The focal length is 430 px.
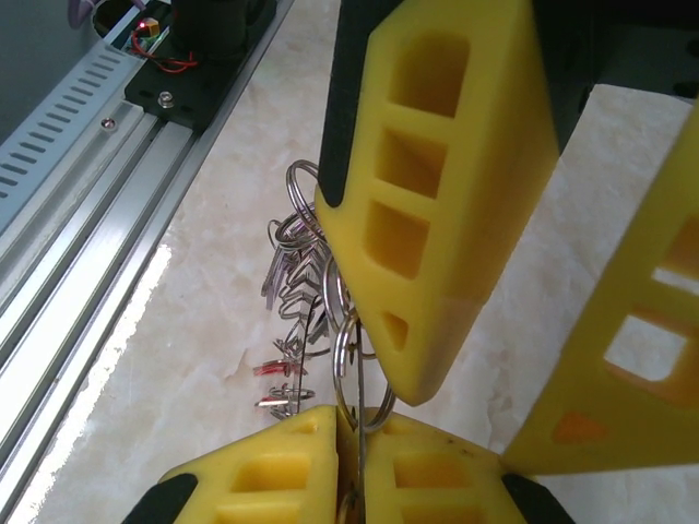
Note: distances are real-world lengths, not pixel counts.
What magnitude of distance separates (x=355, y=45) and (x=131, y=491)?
0.864 ft

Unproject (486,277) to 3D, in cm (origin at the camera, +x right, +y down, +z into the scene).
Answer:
(2.5, 0.2, 7.9)

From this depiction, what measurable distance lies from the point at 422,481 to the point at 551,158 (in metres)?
0.067

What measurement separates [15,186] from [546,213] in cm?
44.5

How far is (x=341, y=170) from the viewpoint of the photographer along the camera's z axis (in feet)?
0.227

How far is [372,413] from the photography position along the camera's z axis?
85 millimetres

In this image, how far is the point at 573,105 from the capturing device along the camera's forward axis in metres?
0.087

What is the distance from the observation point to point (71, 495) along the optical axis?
0.747 feet

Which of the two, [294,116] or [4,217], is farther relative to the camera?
[294,116]

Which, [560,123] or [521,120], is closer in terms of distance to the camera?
[521,120]

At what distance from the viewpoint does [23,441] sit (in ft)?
0.764

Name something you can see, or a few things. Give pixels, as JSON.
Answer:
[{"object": "keyring", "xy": [341, 355]}]

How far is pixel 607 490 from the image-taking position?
1.012ft

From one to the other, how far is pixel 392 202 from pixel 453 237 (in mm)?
11

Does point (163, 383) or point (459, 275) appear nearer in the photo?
point (459, 275)

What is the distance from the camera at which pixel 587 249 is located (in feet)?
1.359

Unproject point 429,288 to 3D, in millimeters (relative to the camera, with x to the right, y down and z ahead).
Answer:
(12, 3, 62)

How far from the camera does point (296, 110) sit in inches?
15.56
